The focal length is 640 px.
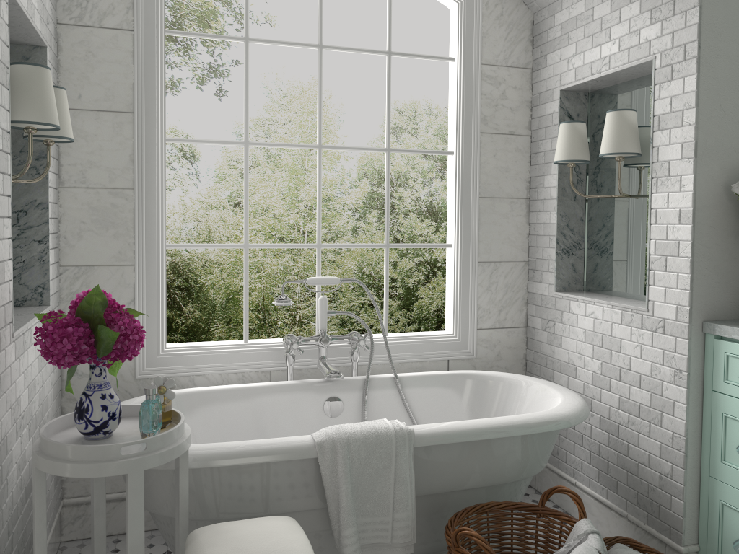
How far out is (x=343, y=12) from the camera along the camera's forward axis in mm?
8532

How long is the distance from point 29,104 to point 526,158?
8.46 ft

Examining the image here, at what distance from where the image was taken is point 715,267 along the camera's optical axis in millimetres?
2624

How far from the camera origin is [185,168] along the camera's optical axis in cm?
801

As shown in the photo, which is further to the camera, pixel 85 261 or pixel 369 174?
pixel 369 174

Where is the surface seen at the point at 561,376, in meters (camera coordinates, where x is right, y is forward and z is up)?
(1.03, 3.43, -0.68)

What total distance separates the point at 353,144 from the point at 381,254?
1545 millimetres

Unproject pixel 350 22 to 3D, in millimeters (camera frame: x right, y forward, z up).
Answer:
(-256, 8572, 3050)

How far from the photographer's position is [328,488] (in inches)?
87.5

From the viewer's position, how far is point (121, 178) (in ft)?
9.97

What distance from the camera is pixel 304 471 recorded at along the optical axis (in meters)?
2.30

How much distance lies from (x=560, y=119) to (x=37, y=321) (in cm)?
268

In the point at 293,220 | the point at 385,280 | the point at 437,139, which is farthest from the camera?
the point at 437,139

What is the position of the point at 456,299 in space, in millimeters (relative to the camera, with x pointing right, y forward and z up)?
(490, 3599, -275)

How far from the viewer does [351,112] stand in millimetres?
8636

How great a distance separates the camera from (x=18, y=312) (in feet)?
8.21

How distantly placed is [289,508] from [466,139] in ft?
7.12

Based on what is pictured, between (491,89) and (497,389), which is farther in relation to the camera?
(491,89)

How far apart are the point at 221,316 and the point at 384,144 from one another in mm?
3169

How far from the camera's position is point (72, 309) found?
76.1 inches

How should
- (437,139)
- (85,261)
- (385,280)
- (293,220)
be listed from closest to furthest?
(85,261), (385,280), (293,220), (437,139)

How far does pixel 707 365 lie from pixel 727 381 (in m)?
0.11

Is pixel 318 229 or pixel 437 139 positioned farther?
pixel 437 139
